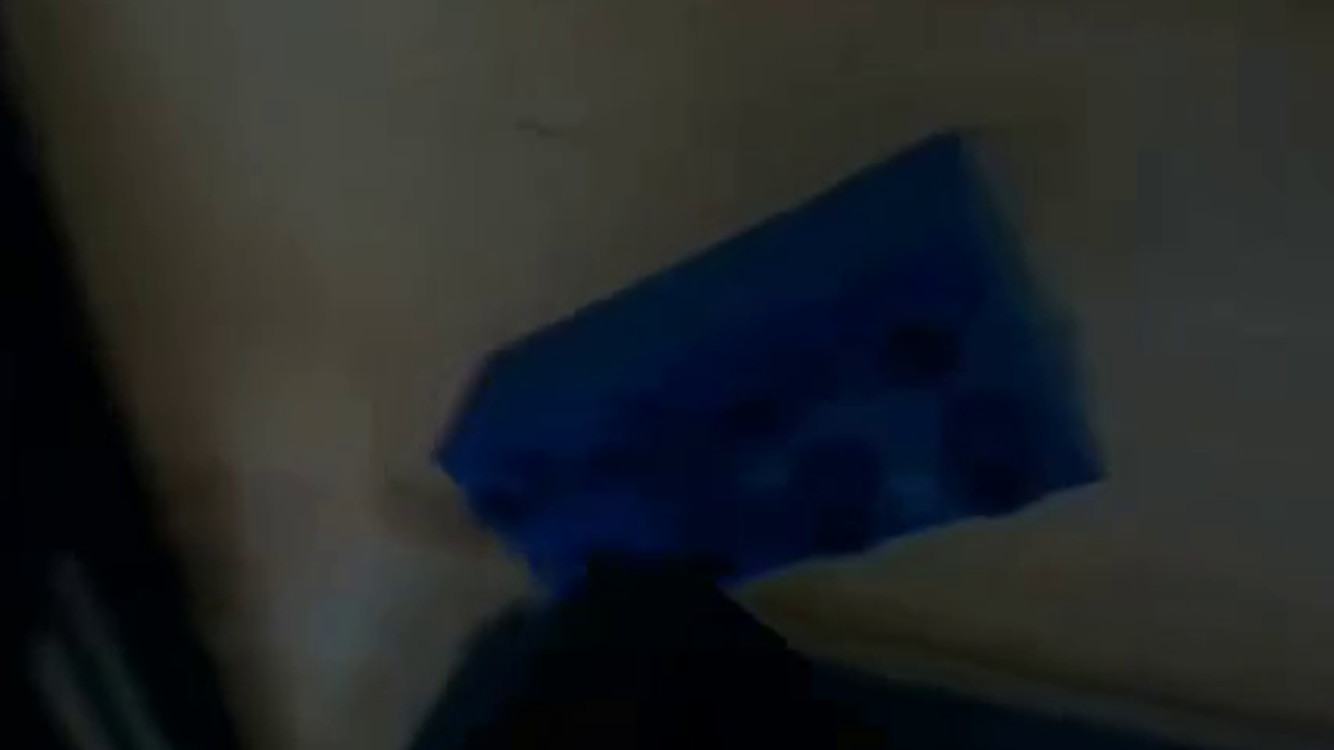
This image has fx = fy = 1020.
How broad is the blue block, in metres? Just the number.
Answer:
0.035
What is the real-world size of the blue block at its longest, in metres? Just the number.
Answer:
0.062
If I'm looking through this camera, how far away is the blue block, in metres? Just the number.
Answer:
0.102
